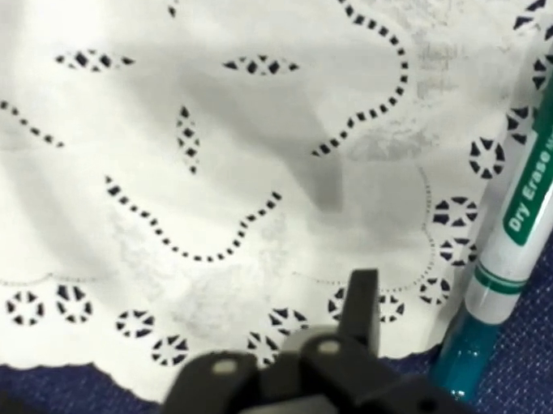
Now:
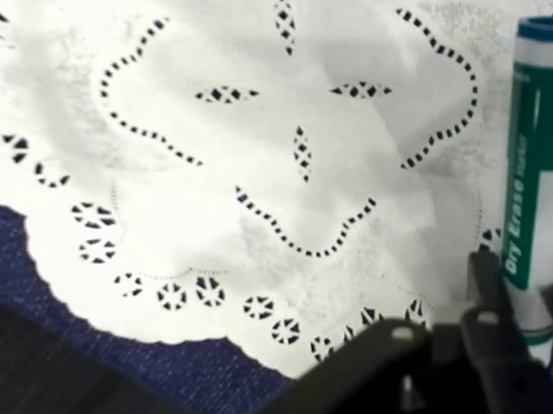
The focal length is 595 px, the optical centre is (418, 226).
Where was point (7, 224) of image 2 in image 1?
out of view
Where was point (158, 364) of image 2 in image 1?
[11, 389]
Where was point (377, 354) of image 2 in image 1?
on the gripper
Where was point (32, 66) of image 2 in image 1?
out of view
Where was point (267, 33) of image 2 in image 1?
out of view
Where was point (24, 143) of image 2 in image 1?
out of view
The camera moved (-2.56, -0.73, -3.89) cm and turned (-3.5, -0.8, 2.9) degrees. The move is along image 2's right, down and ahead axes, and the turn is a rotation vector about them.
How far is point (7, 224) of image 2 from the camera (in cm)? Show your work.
Match in image 1: out of view, so can't triangulate
Estimated depth ≈ 21.9 cm
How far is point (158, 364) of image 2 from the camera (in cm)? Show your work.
Match in image 1: (11, 389)
Lens distortion: small
With the camera's turn undone = (11, 389) rotated by (3.5, 0.8, -2.9) degrees = (37, 369)
Shift in x = 37 - 158 = -121 px
Pixels from centre = 37 - 418 = -381 px
Depth = (focal length * move right - pixels from centre * move ahead) / shift = (595 * (-2.56) - (-381) * (-3.89)) / (-121) = (-1523.2 - 1482.09) / (-121) = -3005.29 / (-121) = 24.8 cm
